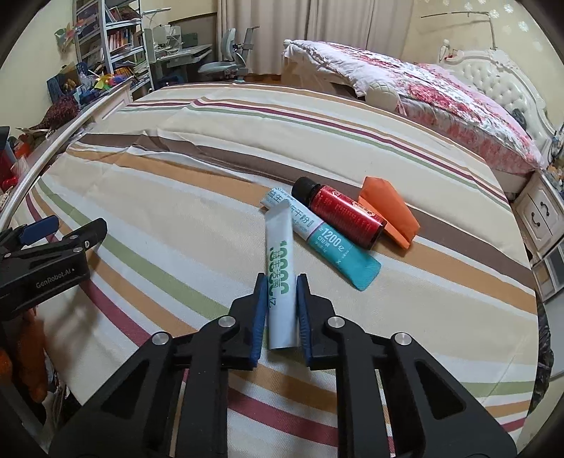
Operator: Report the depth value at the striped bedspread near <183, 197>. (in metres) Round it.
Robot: 0.17 metres
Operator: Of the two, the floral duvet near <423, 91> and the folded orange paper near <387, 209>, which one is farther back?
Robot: The floral duvet
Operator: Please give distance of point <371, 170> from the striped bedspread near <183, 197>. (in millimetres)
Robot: 178 millimetres
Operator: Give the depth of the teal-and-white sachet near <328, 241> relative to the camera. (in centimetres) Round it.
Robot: 14 centimetres
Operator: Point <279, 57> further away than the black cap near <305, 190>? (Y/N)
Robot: Y
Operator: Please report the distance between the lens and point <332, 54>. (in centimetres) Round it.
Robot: 74 centimetres
